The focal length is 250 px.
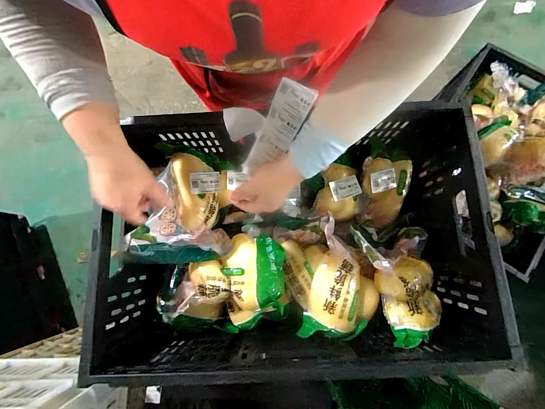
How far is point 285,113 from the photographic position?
1.300 feet

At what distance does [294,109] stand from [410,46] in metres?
0.173

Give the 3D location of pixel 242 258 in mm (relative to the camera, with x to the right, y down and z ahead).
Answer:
(-56, 101, 467)

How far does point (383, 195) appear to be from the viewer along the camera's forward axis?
0.538 metres

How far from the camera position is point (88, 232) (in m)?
1.339

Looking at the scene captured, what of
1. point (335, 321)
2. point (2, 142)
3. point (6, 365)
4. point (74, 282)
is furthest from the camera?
point (2, 142)

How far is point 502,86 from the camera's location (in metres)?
0.777

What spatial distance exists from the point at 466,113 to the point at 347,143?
228 millimetres

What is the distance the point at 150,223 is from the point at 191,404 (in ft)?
1.406

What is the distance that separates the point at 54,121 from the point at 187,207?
1.619 meters

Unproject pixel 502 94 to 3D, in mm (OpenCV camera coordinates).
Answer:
(709, -339, 775)

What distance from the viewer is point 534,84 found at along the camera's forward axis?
767 mm

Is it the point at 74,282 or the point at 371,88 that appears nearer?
the point at 371,88

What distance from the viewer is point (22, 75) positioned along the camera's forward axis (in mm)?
1662

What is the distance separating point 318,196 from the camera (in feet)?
1.676

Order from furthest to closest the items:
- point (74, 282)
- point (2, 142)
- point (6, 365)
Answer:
point (2, 142) → point (74, 282) → point (6, 365)

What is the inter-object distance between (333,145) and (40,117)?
1.949 meters

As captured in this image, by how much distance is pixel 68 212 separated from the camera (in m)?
1.318

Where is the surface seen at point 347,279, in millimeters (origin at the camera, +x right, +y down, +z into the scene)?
(129, 128, 433)

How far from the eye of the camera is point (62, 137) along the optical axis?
4.695 feet

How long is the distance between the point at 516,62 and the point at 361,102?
0.869 metres

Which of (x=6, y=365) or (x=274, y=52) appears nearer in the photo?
(x=274, y=52)

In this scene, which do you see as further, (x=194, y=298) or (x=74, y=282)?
(x=74, y=282)
